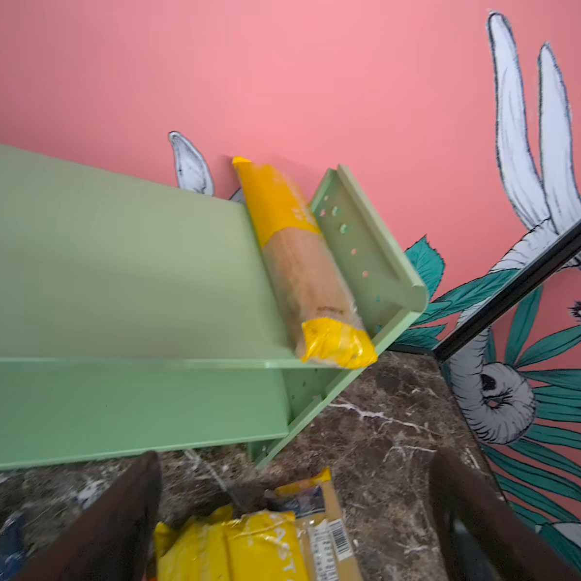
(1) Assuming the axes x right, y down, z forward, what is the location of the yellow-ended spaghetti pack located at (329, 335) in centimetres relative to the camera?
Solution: (2.7, 3.9, 24.6)
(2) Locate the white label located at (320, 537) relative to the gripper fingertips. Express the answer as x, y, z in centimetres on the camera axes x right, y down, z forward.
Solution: (3.3, 23.8, 29.9)
